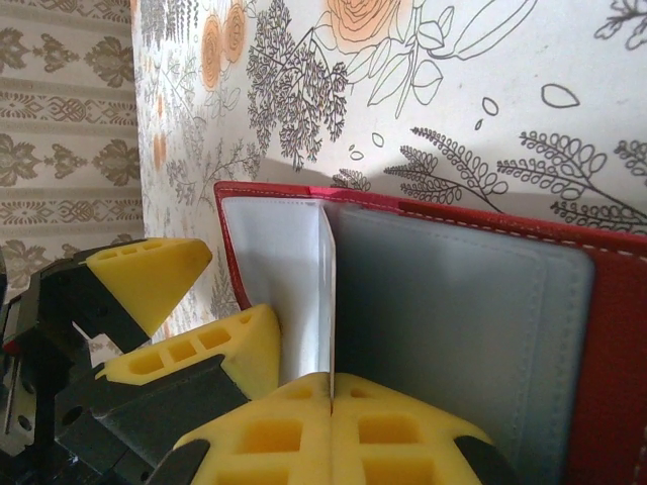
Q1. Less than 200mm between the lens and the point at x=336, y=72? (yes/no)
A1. Yes

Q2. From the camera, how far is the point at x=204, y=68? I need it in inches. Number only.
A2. 9.3

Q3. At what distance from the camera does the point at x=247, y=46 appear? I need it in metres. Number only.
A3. 0.178

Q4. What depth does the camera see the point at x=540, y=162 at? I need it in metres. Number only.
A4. 0.069

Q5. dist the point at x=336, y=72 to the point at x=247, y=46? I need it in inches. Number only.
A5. 3.1

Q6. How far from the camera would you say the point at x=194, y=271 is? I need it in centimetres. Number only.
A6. 23.6

